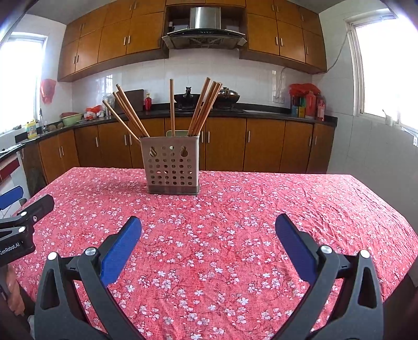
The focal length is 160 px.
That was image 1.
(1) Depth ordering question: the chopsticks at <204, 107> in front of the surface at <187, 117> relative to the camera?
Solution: Yes.
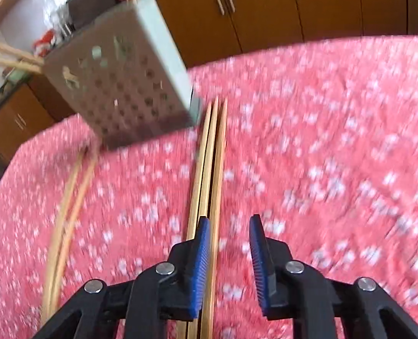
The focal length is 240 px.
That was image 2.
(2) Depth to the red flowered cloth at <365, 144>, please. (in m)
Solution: ~0.16 m.
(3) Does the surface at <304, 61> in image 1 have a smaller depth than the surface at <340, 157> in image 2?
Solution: No.
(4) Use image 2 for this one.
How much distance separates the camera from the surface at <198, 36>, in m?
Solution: ~1.20 m.
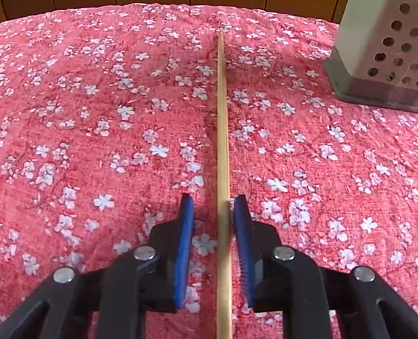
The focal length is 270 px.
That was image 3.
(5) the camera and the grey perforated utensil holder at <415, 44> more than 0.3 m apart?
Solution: No.
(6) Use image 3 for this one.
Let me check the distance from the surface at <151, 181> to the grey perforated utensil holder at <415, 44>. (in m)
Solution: ~0.20 m.
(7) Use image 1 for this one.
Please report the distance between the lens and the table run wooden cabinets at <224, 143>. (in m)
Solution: ~1.52 m.
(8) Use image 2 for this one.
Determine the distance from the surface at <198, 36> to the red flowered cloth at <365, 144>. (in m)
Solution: ~1.29 m.
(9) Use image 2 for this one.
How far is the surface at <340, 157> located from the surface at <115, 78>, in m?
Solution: ~0.21 m.
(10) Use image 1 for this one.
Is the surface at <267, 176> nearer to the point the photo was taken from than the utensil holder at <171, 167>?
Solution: No.
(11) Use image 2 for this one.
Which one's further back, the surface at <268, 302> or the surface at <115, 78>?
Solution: The surface at <115, 78>.
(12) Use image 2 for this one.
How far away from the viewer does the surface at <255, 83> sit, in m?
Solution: ~0.27 m.
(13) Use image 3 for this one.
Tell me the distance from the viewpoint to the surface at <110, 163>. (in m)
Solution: ~0.15 m.
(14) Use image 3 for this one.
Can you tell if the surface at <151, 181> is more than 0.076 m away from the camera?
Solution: Yes.
